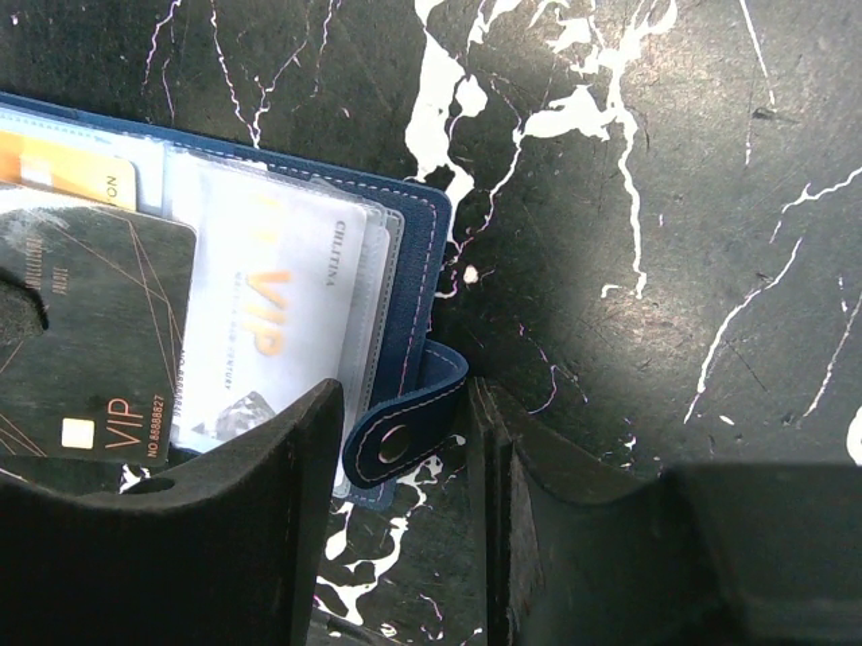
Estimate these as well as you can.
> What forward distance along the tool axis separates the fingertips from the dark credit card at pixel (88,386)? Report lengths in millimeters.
~6 mm
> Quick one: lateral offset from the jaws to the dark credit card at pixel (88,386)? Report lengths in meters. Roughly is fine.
Left 0.10 m
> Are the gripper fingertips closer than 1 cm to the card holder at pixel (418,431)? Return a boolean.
False
